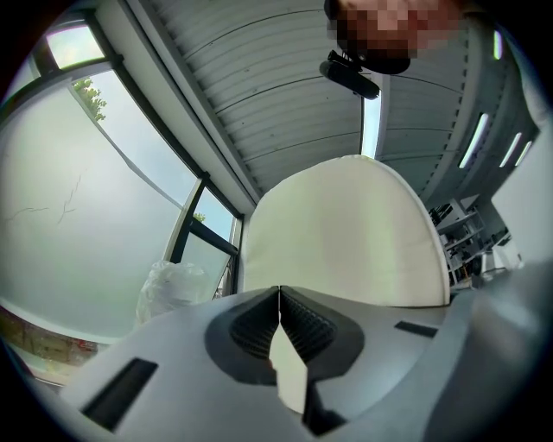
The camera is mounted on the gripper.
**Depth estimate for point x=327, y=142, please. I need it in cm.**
143.5 cm

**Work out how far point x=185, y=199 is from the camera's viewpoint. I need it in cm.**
116.2 cm

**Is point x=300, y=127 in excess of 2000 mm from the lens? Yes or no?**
no

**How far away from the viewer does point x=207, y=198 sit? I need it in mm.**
1539 mm

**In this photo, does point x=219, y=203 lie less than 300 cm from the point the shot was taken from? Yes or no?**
yes

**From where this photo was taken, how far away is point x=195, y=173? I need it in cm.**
132.0 cm

